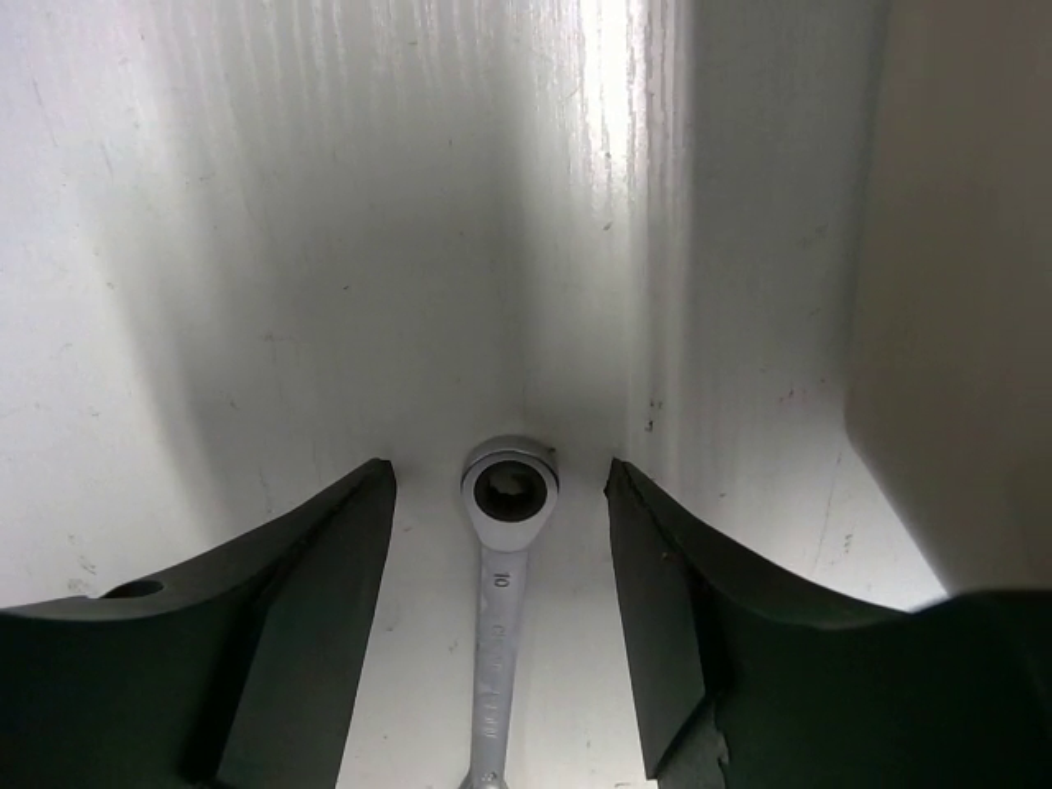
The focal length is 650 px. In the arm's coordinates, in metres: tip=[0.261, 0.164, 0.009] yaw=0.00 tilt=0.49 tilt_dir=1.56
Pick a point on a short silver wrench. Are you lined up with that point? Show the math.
Short silver wrench: pixel (498, 566)
Going straight down, the gripper lands at: (499, 475)
Gap right in the image ≈ 0.000 m
Gap up in the image ≈ -0.025 m
Image right, in the arm's axes = (cos(yaw), sin(yaw)) = (cos(0.00), sin(0.00)) = (1.000, 0.000)
Image up, in the arm's axes = (-sin(yaw), cos(yaw)) = (0.000, 1.000)
Move = gap right × image right + gap up × image up = 0.000 × (1.000, 0.000) + (-0.025) × (0.000, 1.000) = (0.000, -0.025) m
Goal = tip + move = (0.261, 0.164) + (0.000, -0.025) = (0.261, 0.139) m
Distance to move = √(0.000² + (-0.025)²) = 0.025 m
Lined up (within 0.02 m)? 0.025 ≥ 0.02, so no
